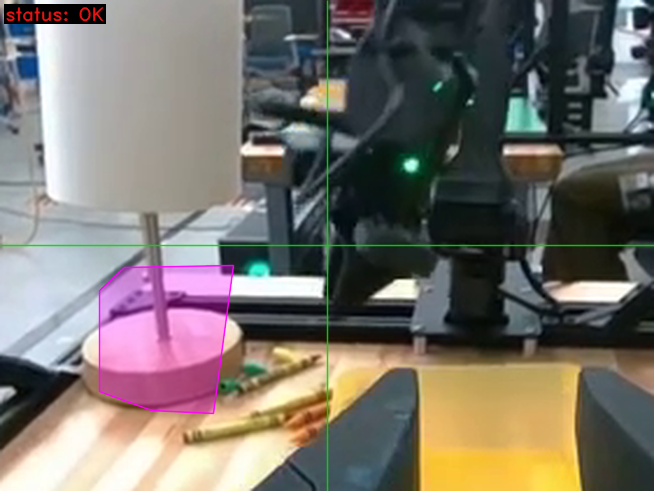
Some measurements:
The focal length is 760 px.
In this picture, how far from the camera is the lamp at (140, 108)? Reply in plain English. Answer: The camera is 58.3 cm from the lamp at (140, 108).
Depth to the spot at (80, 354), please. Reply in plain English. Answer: About 74.2 cm.
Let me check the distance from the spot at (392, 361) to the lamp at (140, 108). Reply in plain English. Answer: I'd say 32.4 cm.
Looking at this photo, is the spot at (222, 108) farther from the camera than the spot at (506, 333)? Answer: No.
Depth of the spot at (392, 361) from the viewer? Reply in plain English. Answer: Close to 72.4 cm.
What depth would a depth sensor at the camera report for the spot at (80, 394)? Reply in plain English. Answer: Depth: 70.3 cm.
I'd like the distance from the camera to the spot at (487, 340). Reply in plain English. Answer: I'd estimate 72.7 cm.
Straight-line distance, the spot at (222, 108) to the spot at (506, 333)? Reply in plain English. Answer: Looks like 33.8 cm.
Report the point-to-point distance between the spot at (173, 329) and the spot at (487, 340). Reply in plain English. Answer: Straight line: 30.4 cm.
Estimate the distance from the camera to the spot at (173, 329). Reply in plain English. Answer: Roughly 74.8 cm from the viewpoint.
